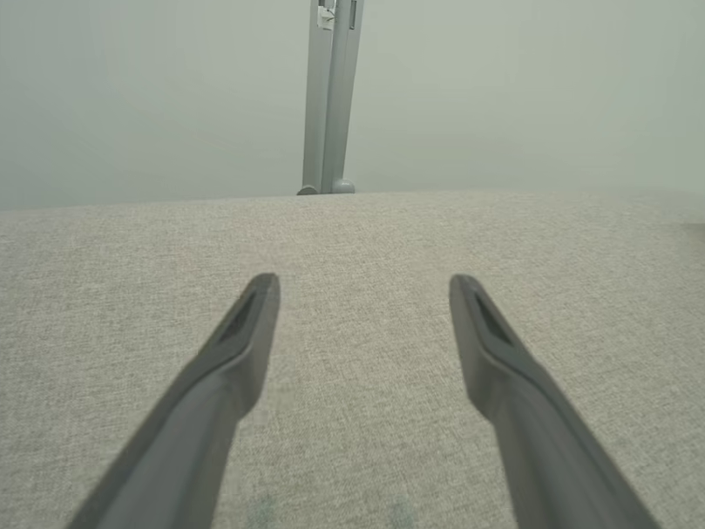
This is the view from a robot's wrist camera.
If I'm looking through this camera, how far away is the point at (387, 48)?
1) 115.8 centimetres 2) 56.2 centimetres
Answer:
2)
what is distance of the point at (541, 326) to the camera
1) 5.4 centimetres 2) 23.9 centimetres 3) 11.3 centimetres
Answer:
2)
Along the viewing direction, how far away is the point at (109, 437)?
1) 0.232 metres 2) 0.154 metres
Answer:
2)
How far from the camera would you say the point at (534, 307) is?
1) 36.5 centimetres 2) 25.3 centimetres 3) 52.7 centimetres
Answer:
2)
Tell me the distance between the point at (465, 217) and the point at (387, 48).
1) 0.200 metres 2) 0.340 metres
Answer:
2)
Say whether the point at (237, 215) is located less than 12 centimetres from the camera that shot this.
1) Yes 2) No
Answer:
2)
